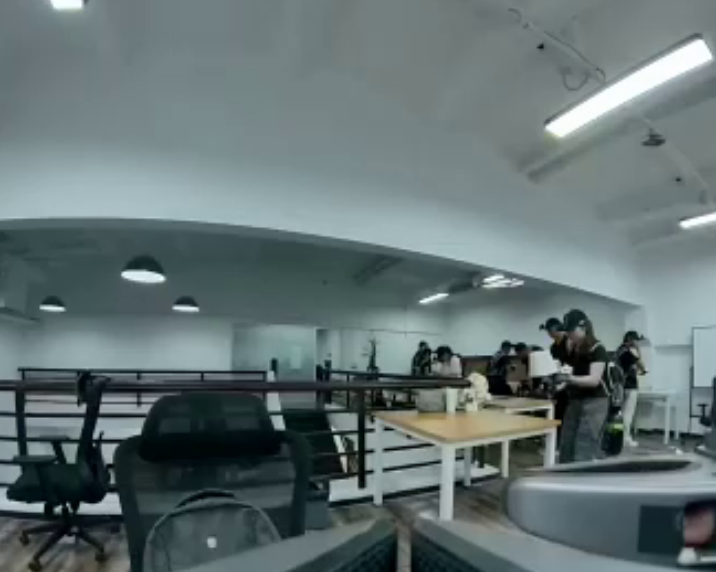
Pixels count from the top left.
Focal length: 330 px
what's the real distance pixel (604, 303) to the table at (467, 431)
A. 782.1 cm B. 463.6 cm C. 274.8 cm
B
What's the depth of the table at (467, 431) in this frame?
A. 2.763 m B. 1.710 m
B
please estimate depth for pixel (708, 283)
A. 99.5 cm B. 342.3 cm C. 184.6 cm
B
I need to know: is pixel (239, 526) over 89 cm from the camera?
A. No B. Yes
A
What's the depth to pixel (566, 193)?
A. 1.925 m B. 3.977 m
B
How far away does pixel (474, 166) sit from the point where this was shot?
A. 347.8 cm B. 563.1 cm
A
